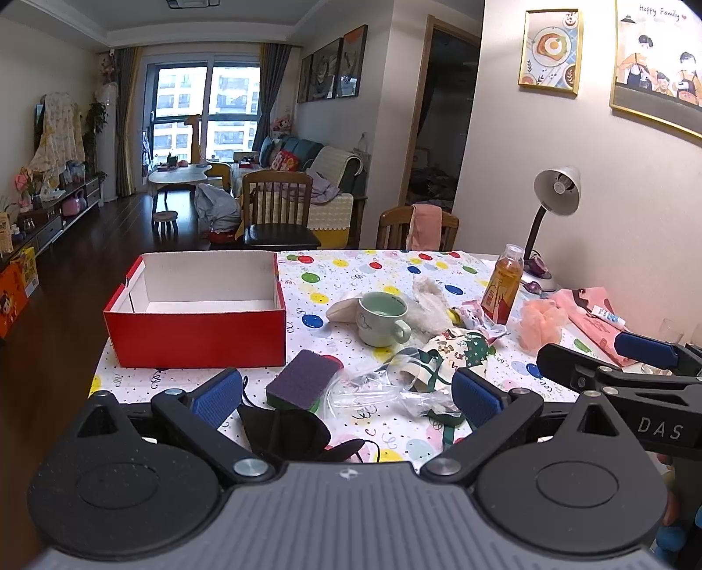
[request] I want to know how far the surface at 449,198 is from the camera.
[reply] 364.7 cm from the camera.
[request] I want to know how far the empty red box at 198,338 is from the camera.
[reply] 42.6 cm from the camera.
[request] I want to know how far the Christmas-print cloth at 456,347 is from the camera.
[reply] 52.0 cm from the camera.
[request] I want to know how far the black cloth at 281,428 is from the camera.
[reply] 35.9 cm from the camera.
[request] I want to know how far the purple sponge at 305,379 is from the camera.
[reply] 43.7 cm from the camera.
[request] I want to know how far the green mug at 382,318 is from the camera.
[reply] 52.9 cm from the camera.
